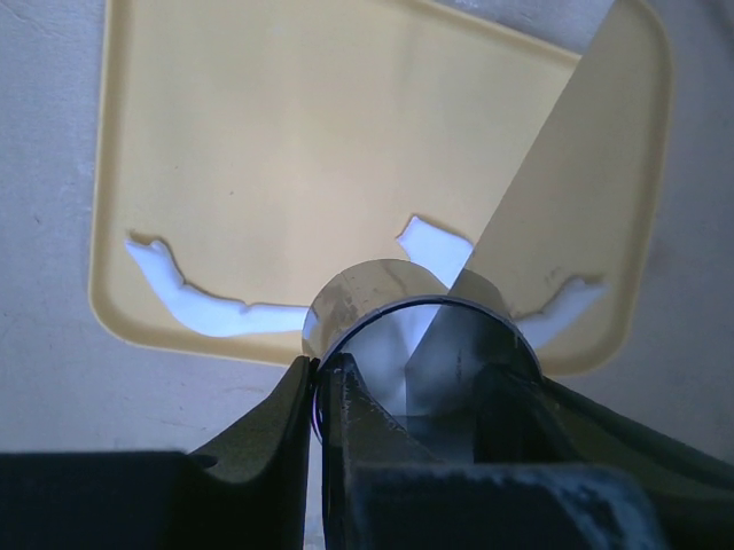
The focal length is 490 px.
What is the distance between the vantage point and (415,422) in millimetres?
153

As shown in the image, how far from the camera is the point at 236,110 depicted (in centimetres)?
24.5

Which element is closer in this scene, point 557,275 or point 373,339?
point 373,339

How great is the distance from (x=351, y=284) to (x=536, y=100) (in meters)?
0.179

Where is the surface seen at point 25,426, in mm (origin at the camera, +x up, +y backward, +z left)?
(-101, -318, 227)

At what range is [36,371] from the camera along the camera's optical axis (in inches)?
11.77

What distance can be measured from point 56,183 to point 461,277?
236 mm

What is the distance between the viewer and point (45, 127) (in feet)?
0.769

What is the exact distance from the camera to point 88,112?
0.234 meters

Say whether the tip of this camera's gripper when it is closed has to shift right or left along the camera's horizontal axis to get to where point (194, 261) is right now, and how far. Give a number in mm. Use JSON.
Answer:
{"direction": "left", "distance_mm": 88}

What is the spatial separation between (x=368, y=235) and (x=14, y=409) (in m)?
0.256

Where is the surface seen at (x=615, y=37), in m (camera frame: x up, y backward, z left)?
(0.126, -0.264, -0.132)

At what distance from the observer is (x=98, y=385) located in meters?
0.312

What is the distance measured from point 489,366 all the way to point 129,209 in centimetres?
20.9

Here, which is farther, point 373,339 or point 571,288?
point 571,288

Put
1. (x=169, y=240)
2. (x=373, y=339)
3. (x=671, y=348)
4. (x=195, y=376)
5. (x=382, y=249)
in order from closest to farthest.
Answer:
(x=373, y=339), (x=169, y=240), (x=382, y=249), (x=195, y=376), (x=671, y=348)

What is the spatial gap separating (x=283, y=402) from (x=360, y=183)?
18.9 centimetres

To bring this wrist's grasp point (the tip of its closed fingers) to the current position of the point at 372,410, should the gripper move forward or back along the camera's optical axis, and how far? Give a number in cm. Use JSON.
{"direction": "back", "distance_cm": 4.7}

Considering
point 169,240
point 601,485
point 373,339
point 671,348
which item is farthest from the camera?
point 671,348

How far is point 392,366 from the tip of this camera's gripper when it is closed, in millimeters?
20

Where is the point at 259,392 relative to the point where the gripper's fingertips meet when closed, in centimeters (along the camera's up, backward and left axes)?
(-5.6, -19.1, 6.3)

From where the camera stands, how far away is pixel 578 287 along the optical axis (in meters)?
0.335

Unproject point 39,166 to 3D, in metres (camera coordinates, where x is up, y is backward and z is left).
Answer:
(0.055, -0.242, 0.165)

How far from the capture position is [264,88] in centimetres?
24.2

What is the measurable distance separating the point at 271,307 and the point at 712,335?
1.104ft

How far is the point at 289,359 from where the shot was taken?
0.323m

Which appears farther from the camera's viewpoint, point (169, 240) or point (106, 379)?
point (106, 379)
